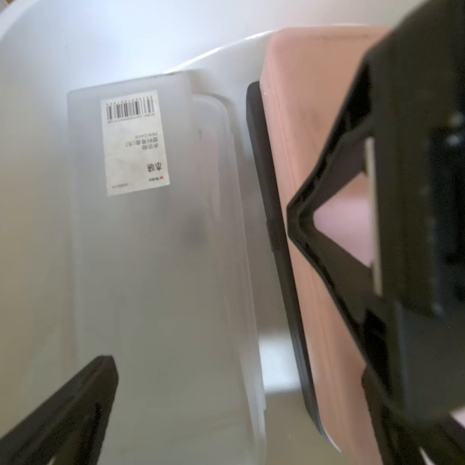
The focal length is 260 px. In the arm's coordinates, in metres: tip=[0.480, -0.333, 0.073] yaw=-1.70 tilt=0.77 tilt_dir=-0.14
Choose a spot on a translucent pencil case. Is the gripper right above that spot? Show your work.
Translucent pencil case: pixel (150, 260)
Where the gripper would land: (234, 362)
Error right in the image ≈ -0.040 m
Error up in the image ≈ 0.041 m
Image right, in the arm's axes = (cos(yaw), sin(yaw)) = (cos(-1.70), sin(-1.70)) = (-0.129, -0.992)
Image up, in the arm's axes = (-sin(yaw), cos(yaw)) = (0.992, -0.129)
Move = error right × image right + error up × image up = -0.040 × (-0.129, -0.992) + 0.041 × (0.992, -0.129) = (0.046, 0.034) m
Goal = tip + move = (0.480, -0.333) + (0.046, 0.034) = (0.526, -0.299) m
Distance to move = √(0.046² + 0.034²) = 0.057 m
Lined up (within 0.02 m)? 0.057 ≥ 0.02, so no
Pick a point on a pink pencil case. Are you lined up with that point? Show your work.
Pink pencil case: pixel (304, 138)
Where the gripper would land: (234, 362)
Error right in the image ≈ 0.034 m
Error up in the image ≈ 0.095 m
Image right, in the arm's axes = (cos(yaw), sin(yaw)) = (cos(-1.70), sin(-1.70)) = (-0.129, -0.992)
Image up, in the arm's axes = (-sin(yaw), cos(yaw)) = (0.992, -0.129)
Move = error right × image right + error up × image up = 0.034 × (-0.129, -0.992) + 0.095 × (0.992, -0.129) = (0.090, -0.046) m
Goal = tip + move = (0.480, -0.333) + (0.090, -0.046) = (0.570, -0.379) m
Distance to move = √(0.090² + (-0.046)²) = 0.101 m
Lined up (within 0.02 m)? 0.101 ≥ 0.02, so no
